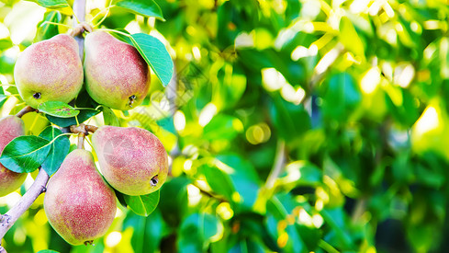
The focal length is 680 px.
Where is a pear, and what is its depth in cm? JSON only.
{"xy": [79, 200], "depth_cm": 58.9}
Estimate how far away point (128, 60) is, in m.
0.641
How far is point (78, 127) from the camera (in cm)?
65.1
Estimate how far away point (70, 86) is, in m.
0.624
